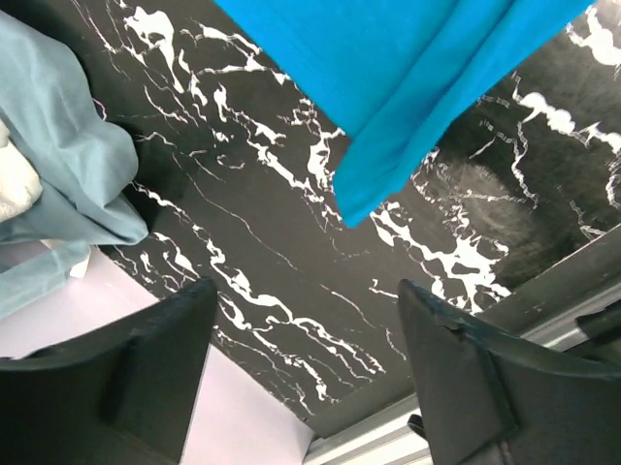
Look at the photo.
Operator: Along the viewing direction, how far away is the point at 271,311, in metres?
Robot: Looks like 0.334 metres.
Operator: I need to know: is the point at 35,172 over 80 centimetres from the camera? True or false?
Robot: False
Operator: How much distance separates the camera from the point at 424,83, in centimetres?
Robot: The depth is 19.8 centimetres.
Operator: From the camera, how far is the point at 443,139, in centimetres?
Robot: Maybe 21.4 centimetres.
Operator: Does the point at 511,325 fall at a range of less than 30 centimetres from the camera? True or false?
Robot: True
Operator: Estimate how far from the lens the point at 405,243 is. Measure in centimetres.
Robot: 25.3 centimetres.
